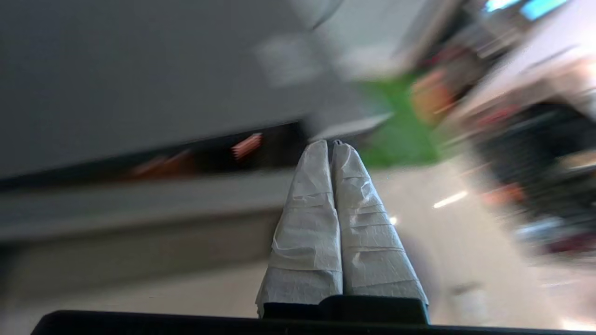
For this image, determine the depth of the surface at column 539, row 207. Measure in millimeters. Relative to the camera, the surface at column 539, row 207 sits at a depth of 1003 millimeters.
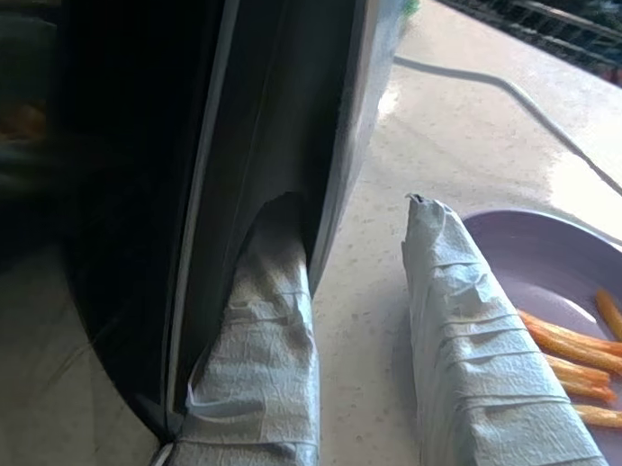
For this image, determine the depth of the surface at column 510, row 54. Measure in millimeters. Relative to the camera, the surface at column 510, row 54 sits at a depth of 587 millimeters.
